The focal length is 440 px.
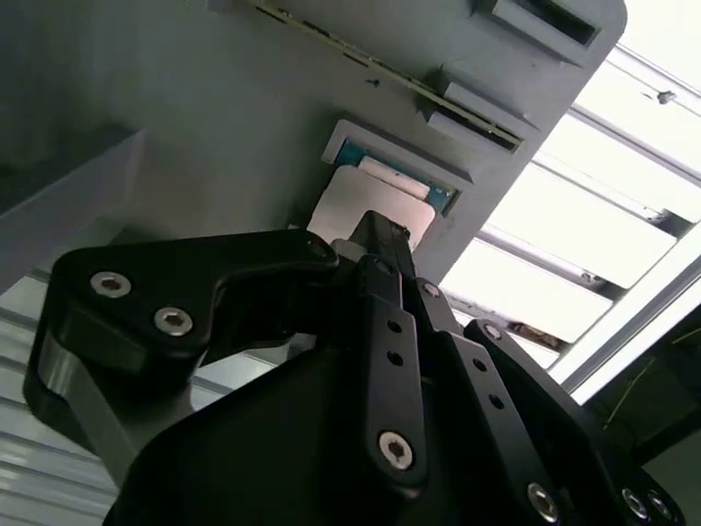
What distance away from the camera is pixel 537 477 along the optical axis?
7.0cm

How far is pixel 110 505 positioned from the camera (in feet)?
1.124

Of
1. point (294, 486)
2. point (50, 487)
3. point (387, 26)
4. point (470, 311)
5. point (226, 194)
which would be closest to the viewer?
point (294, 486)

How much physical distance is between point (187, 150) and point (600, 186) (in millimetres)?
173

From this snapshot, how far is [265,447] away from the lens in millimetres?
64

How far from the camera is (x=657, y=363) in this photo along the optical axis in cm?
129.4

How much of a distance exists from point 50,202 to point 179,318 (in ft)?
0.282

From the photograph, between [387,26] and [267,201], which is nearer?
[387,26]

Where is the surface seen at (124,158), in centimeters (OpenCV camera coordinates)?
(-8.8, -4.0, 16.8)

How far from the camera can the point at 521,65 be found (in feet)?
0.497

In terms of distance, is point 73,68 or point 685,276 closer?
point 73,68

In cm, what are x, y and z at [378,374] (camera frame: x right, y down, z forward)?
(0.5, 2.1, 7.8)

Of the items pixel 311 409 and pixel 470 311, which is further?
pixel 470 311

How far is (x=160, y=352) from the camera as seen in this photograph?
0.067 meters

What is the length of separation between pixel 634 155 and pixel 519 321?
92mm

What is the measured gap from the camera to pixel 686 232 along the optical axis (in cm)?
19.1

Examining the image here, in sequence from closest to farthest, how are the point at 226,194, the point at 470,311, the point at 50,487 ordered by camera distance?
1. the point at 226,194
2. the point at 470,311
3. the point at 50,487

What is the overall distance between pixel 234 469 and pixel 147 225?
159 millimetres

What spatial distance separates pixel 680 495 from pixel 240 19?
1920 mm

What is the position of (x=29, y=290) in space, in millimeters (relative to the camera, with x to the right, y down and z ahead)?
(-168, 16, 225)

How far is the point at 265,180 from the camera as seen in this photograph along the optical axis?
180mm

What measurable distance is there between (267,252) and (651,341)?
0.215m

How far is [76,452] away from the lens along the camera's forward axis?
0.993 feet
